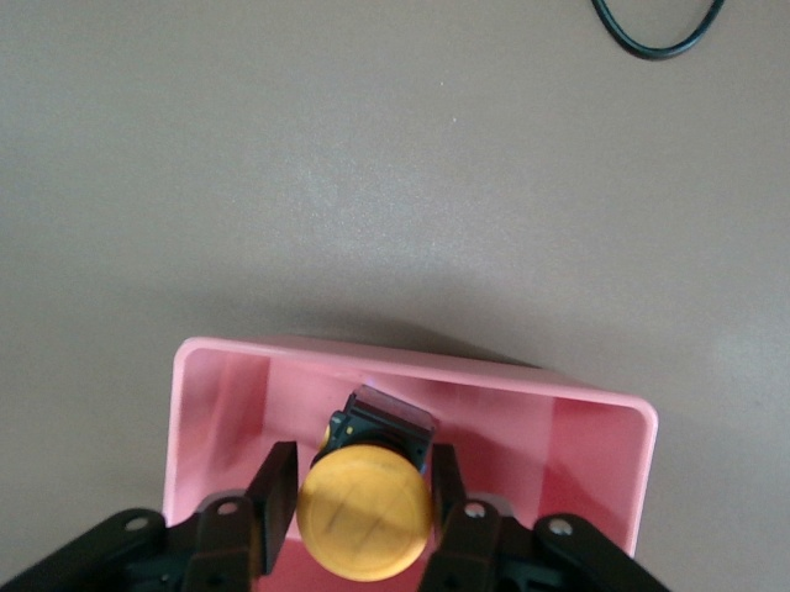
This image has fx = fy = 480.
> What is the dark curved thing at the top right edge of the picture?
Part of a cable or cord
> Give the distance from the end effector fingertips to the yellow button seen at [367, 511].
It measures 1.3 inches.
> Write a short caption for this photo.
Gripper with a yellow-topped object over a pink bin
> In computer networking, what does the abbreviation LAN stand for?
Local area network
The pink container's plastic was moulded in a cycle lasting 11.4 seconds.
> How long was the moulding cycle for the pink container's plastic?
The moulding cycle lasted 11.4 seconds.
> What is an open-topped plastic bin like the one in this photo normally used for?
Holding or storing things
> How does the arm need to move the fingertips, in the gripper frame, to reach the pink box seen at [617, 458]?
Shift 3.3 inches right, 0.3 inches up and 0.3 inches back.
